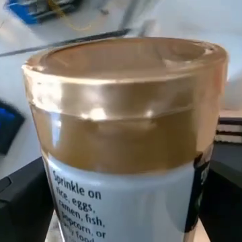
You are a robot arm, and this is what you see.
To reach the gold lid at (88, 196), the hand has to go left.
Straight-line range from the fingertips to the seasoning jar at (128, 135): 5.4 cm.
